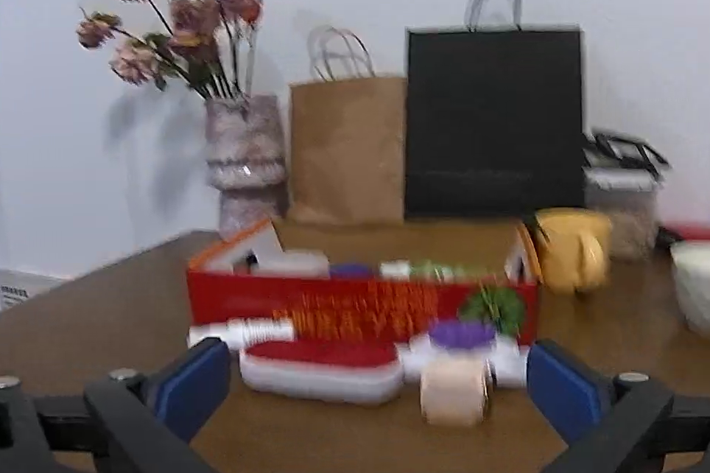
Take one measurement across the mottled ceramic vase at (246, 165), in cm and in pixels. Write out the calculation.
True span ≈ 12.4 cm
Edges: (208, 169), (284, 163)
Span in the image = sqrt((284 - 208)^2 + (169 - 163)^2) = 76 px
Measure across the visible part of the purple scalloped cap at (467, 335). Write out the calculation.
True span ≈ 5.4 cm
Edges: (429, 335), (496, 335)
Span in the image = 496 - 429 = 67 px
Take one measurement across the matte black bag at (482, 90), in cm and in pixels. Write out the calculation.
True span ≈ 24.5 cm
Edges: (407, 90), (582, 90)
Span in the image = 582 - 407 = 175 px
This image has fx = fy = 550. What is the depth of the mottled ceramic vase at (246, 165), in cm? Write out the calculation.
Depth = focal length * true span / span in the image = 550 * 12.4 / 76 = 89.7 cm
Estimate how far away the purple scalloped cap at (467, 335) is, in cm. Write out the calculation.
Depth = focal length * true span / span in the image = 550 * 5.4 / 67 = 44.3 cm
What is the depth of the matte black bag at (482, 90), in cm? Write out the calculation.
Depth = focal length * true span / span in the image = 550 * 24.5 / 175 = 77.0 cm
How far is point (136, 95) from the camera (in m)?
1.021
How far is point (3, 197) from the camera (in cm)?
120.0
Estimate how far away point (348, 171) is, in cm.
85.1
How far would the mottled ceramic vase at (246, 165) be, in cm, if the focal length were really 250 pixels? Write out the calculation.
Depth = focal length * true span / span in the image = 250 * 12.4 / 76 = 40.8 cm
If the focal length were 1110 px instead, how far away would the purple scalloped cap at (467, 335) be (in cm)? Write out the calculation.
Depth = focal length * true span / span in the image = 1110 * 5.4 / 67 = 89.5 cm
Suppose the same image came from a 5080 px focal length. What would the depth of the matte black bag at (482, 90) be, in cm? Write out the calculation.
Depth = focal length * true span / span in the image = 5080 * 24.5 / 175 = 711.2 cm
